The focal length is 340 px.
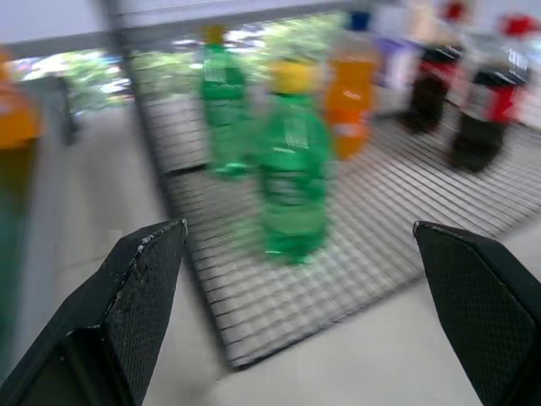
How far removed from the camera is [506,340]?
0.063 metres

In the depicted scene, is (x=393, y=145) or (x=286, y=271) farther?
(x=393, y=145)

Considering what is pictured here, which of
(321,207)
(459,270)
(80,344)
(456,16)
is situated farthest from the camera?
(456,16)

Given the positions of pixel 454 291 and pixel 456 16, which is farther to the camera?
pixel 456 16

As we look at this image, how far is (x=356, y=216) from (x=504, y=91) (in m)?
0.190

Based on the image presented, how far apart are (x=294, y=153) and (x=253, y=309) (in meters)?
0.124

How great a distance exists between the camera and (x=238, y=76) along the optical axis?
0.347m

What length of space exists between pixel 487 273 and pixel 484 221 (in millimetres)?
300

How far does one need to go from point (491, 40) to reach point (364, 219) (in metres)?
0.234

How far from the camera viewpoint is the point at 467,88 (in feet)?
1.167

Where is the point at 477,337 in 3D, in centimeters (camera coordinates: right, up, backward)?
(4.5, -2.9, -7.2)

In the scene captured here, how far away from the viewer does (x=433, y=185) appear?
0.378 metres

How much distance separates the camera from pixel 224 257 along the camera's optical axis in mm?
310

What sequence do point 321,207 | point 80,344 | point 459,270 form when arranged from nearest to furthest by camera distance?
point 80,344 → point 459,270 → point 321,207

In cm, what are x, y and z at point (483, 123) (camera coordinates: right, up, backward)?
(22.5, 8.6, -34.8)

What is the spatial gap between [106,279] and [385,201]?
335mm

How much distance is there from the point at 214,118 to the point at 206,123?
0.049 ft

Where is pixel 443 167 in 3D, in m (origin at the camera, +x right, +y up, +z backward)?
(0.211, 0.046, -0.406)

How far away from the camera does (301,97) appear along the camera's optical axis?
0.726 ft

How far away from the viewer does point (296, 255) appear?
0.292 m

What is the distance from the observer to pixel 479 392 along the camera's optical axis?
70 mm

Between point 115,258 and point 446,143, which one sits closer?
point 115,258

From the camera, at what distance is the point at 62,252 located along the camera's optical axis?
0.310m
